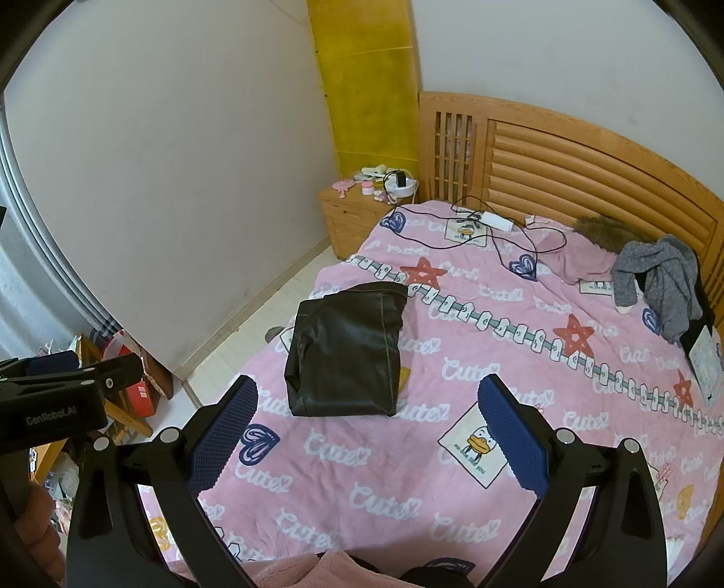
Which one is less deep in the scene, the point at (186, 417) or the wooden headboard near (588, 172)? the wooden headboard near (588, 172)
